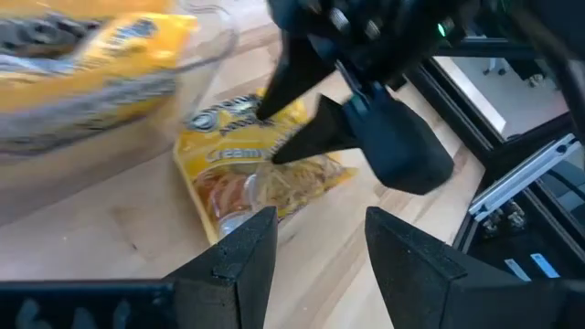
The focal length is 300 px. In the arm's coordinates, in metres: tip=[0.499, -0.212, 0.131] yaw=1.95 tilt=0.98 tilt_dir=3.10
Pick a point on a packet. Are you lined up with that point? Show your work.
Packet: pixel (247, 169)
Spot straight below the gripper: (215, 271)
Gap right in the image ~ 0.003 m
Gap up in the image ~ 0.064 m
Image right, in the arm's axes = (cos(yaw), sin(yaw)) = (cos(1.95), sin(1.95)) = (-0.370, 0.929)
Image up, in the arm's axes = (-sin(yaw), cos(yaw)) = (-0.929, -0.370)
Move = gap right * image right + gap up * image up = 0.003 * (-0.370, 0.929) + 0.064 * (-0.929, -0.370) = (-0.061, -0.021) m
Goal = tip + move = (0.499, -0.212) + (-0.061, -0.021) = (0.438, -0.233) m
Length of the move = sqrt((-0.061)**2 + (-0.021)**2) = 0.065 m
Lined up (within 0.02 m)? 0.065 >= 0.02, so no
